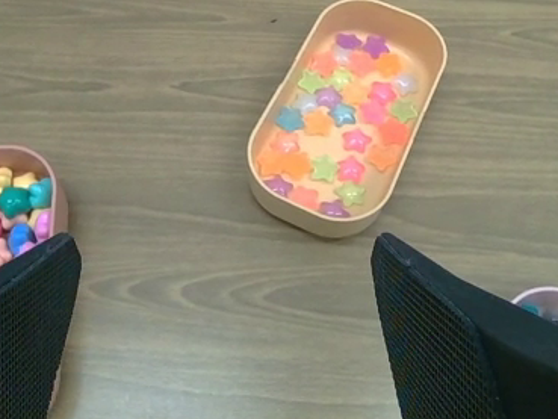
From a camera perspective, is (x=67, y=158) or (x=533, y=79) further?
(x=533, y=79)

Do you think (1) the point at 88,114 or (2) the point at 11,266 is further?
(1) the point at 88,114

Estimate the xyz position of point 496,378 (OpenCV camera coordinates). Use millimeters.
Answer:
(29, 22, 80)

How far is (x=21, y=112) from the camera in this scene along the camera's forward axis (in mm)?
451

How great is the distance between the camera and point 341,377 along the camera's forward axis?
0.39 meters

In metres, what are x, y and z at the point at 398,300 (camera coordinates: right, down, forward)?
(0.026, 0.019, 0.131)

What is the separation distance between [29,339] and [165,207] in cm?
31.4

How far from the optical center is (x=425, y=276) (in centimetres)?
11.5

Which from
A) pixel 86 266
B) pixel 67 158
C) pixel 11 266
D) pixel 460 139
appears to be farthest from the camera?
pixel 460 139

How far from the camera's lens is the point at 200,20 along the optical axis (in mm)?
497

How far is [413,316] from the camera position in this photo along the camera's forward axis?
0.390ft

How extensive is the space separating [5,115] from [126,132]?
0.10 meters

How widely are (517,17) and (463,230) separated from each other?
216 millimetres

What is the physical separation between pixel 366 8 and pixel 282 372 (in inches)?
11.25

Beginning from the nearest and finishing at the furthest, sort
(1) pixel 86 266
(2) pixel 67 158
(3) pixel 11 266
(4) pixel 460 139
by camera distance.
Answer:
(3) pixel 11 266
(1) pixel 86 266
(2) pixel 67 158
(4) pixel 460 139

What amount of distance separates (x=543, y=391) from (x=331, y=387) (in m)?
0.33

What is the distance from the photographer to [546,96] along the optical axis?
488 mm

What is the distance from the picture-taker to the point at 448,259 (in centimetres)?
42.7

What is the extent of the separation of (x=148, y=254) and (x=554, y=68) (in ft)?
1.20

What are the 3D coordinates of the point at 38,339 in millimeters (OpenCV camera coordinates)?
(-50, 27, 122)

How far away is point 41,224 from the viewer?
38.3 cm

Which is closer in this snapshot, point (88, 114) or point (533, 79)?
point (88, 114)

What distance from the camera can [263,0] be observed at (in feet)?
1.67
